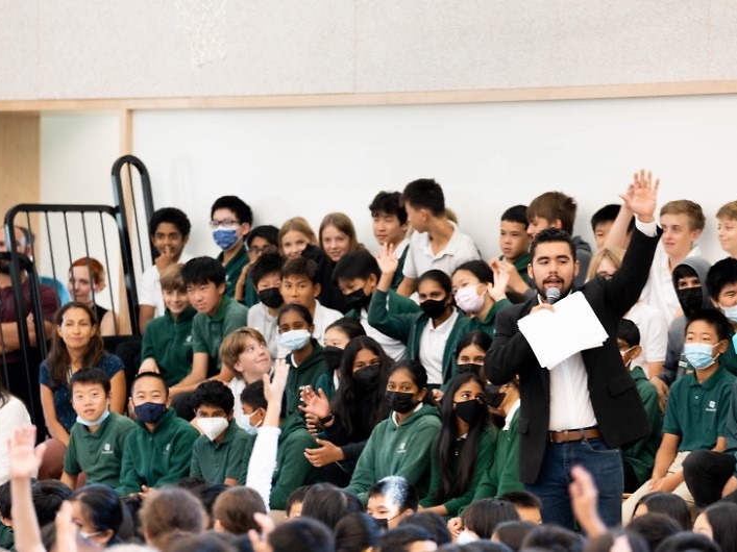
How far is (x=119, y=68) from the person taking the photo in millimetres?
18103

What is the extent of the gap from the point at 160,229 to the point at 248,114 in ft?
3.19

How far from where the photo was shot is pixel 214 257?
16813 mm

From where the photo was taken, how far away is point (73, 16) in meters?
18.4

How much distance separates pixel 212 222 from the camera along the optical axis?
1658 centimetres

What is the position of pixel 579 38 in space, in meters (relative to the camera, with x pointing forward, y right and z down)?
(15.05, 1.07, -1.21)

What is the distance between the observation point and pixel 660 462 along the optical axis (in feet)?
39.1

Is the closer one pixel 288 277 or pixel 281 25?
pixel 288 277

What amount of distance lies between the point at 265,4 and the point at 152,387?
15.0 feet

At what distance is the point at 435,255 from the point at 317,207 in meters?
2.25

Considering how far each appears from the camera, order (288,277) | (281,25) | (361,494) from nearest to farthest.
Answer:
(361,494) < (288,277) < (281,25)

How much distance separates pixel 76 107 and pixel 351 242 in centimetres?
375

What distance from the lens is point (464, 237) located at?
48.1ft

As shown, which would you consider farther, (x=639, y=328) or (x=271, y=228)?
(x=271, y=228)

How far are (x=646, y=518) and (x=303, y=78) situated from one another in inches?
351

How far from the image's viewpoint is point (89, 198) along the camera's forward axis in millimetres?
20555

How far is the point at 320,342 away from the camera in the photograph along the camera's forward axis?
14.2 m

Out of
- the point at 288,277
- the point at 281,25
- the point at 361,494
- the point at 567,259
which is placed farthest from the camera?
the point at 281,25

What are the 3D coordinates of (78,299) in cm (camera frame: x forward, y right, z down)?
(1690, -165, 13)

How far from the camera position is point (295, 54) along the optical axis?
16.9 m

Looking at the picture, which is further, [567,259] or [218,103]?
[218,103]

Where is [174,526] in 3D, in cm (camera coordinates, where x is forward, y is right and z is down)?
(809, -53, 68)

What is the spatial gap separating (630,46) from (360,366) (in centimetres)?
278
